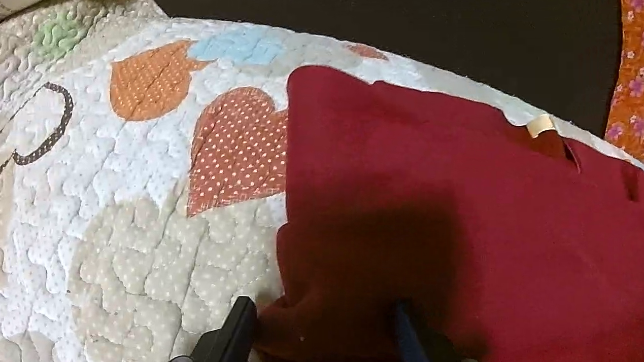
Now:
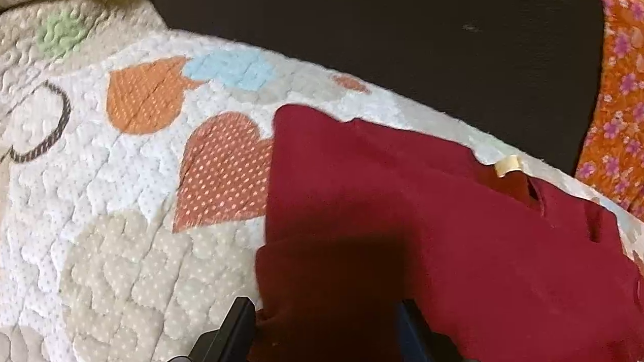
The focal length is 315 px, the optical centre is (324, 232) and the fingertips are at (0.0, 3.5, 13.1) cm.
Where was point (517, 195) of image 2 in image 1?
[553, 155]
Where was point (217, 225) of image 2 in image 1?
[236, 205]
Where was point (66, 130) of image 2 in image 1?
[69, 125]
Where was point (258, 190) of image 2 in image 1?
[278, 164]
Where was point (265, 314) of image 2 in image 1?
[287, 301]
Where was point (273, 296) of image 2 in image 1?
[294, 282]
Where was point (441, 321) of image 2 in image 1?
[480, 296]
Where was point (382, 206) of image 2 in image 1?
[413, 173]
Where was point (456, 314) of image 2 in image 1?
[495, 287]
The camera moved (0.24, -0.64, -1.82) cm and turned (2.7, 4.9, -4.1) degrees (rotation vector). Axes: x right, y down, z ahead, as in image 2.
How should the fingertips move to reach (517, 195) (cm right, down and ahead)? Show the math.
Match in image 1: (553, 155)
Lens distortion: too large to triangulate
Estimated depth ≈ 22.1 cm
Right of the camera ≈ 15.8 cm
Down from the camera ≈ -3.0 cm
From the fingertips = (right, down, depth) - fingertips = (15.8, -3.0, 22.1) - (0.0, 3.5, 13.1) = (15.8, -6.5, 9.0) cm
Between the fingers? no
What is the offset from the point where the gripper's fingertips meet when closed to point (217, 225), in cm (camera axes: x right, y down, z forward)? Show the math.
Match in image 1: (236, 205)
Lens distortion: small
With the camera's turn undone = (236, 205) rotated by (-2.7, -4.9, 4.1) degrees = (208, 212)
Shift in y = 212 - 225 = -13 px
Pixels from centre = 212 - 232 = -20 px
Depth = (focal length * move down - pixels from centre * move ahead) / shift = (315 * (-0.64) - (-20) * (-1.82)) / (-13) = (-201.6 - 36.4) / (-13) = -238 / (-13) = 18.3 cm
Right of the camera ≈ -6.4 cm
Down from the camera ≈ -0.4 cm
From the fingertips = (right, down, depth) - fingertips = (-6.4, -0.4, 18.3) - (0.0, 3.5, 13.1) = (-6.4, -3.9, 5.2) cm
Between the fingers? no
